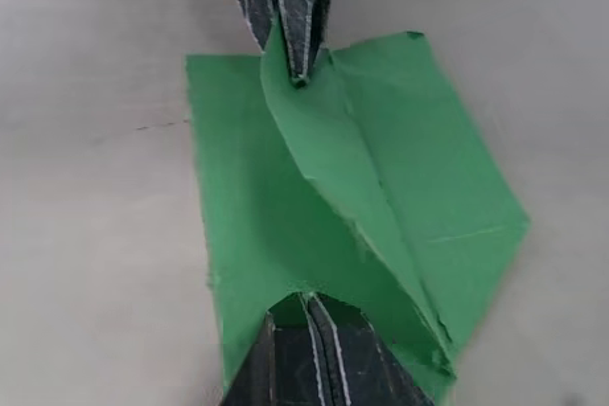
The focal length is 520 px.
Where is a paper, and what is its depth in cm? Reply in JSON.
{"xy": [378, 204], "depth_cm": 11.8}
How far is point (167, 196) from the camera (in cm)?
11.5
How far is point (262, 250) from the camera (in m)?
0.11
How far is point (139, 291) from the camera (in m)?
0.10
